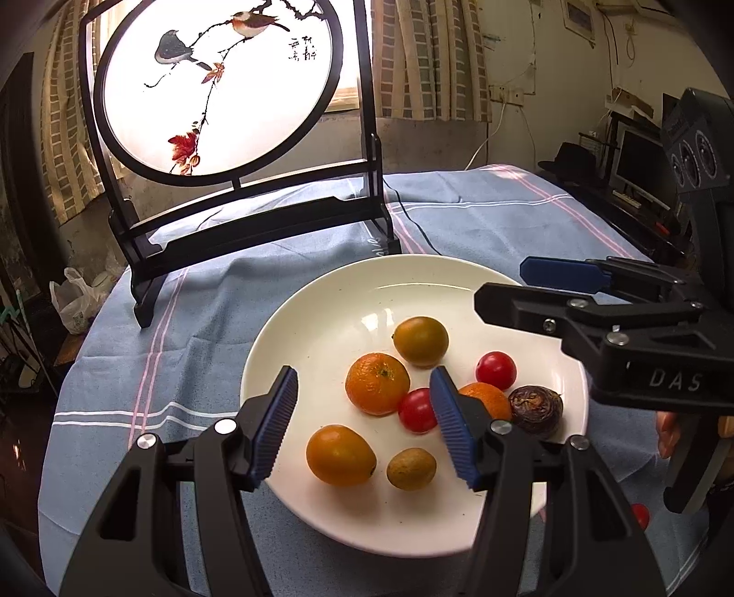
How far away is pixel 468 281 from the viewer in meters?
0.261

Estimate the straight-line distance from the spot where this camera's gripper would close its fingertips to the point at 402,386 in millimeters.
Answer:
57

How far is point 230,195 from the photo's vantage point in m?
0.296

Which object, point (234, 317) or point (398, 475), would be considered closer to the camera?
point (398, 475)

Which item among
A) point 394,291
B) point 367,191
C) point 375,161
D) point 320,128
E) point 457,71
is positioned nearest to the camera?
point 394,291

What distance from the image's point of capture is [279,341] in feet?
0.724

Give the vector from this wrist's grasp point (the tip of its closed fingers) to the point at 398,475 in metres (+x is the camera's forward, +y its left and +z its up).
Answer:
(0.005, -0.020, -0.062)

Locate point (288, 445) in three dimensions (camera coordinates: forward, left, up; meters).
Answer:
(0.165, 0.049, -0.095)

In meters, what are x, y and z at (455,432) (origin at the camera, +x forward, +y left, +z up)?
(0.084, -0.031, -0.044)

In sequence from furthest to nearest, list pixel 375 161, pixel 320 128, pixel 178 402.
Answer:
pixel 320 128 → pixel 375 161 → pixel 178 402

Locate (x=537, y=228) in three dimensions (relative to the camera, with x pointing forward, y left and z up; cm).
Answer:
(37.8, -28.1, 11.9)

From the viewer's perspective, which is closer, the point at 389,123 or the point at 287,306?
the point at 287,306

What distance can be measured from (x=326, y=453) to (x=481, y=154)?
1177 millimetres

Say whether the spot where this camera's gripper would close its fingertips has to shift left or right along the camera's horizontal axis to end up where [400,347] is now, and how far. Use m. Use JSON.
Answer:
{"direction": "right", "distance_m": 0.028}

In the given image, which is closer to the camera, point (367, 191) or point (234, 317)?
point (234, 317)

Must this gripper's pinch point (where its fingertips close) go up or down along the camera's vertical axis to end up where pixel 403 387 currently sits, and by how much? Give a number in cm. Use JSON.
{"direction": "down", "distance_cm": 2.1}

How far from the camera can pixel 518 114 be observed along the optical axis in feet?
2.881

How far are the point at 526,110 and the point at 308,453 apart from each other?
4.584ft

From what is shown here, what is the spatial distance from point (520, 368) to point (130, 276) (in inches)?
21.88

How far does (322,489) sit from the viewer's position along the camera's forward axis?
14.3cm

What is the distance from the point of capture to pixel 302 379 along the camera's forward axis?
0.213 meters

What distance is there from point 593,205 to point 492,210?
0.819m

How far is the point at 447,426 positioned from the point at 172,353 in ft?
0.893

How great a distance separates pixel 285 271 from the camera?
1.111ft

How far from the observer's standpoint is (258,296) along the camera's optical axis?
30.4 centimetres

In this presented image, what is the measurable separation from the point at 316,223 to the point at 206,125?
0.191 meters

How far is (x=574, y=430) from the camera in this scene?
0.429 feet
